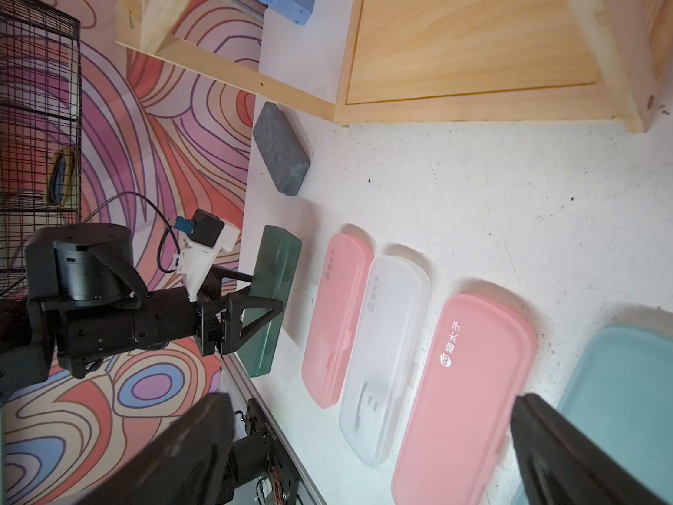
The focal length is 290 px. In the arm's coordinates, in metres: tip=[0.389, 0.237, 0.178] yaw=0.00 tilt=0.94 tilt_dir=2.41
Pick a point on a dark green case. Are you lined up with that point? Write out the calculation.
Dark green case: at (279, 253)
Going straight down, the gripper lands at: (544, 339)
Offset right in the image ~ -0.318 m
Offset up in the image ~ 0.072 m
Image right, in the arm's axes = (cos(yaw), sin(yaw)) = (cos(0.00), sin(0.00)) = (1.000, 0.000)
Image up, in the arm's axes = (-sin(yaw), cos(yaw)) = (0.000, 1.000)
Move = offset right * image right + offset up * image up = -0.318 * (1.000, 0.000) + 0.072 * (0.000, 1.000) = (-0.318, 0.072) m
New position = tip + move = (0.389, 0.237) + (-0.318, 0.072) = (0.071, 0.309) m
Length of the move = sqrt((-0.318)**2 + 0.072**2) = 0.326 m
Lined up (within 0.02 m)? 0.326 >= 0.02, so no
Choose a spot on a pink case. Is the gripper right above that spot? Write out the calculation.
Pink case: at (348, 258)
Going straight down, the gripper lands at: (544, 339)
Offset right in the image ~ -0.216 m
Offset up in the image ~ 0.062 m
Image right, in the arm's axes = (cos(yaw), sin(yaw)) = (cos(0.00), sin(0.00)) = (1.000, 0.000)
Image up, in the arm's axes = (-sin(yaw), cos(yaw)) = (0.000, 1.000)
Move = offset right * image right + offset up * image up = -0.216 * (1.000, 0.000) + 0.062 * (0.000, 1.000) = (-0.216, 0.062) m
New position = tip + move = (0.389, 0.237) + (-0.216, 0.062) = (0.173, 0.299) m
Length of the move = sqrt((-0.216)**2 + 0.062**2) = 0.225 m
Lined up (within 0.02 m)? 0.225 >= 0.02, so no
